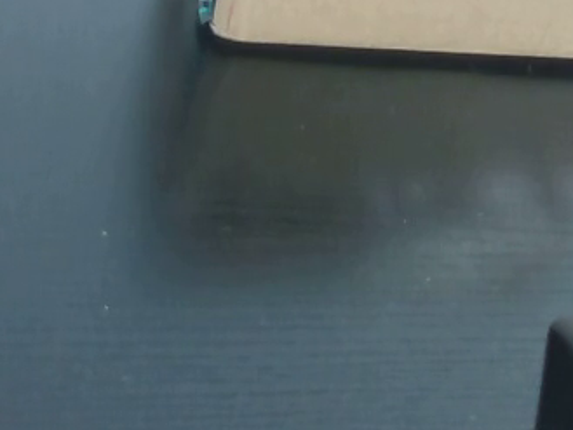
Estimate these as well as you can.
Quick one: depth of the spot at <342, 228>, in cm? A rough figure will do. roughly 34 centimeters
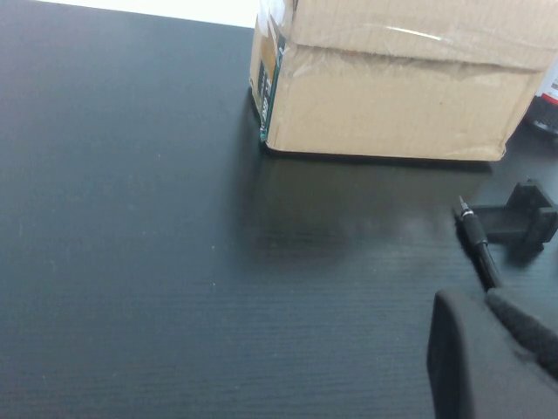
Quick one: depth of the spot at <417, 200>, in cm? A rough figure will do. roughly 39 centimeters
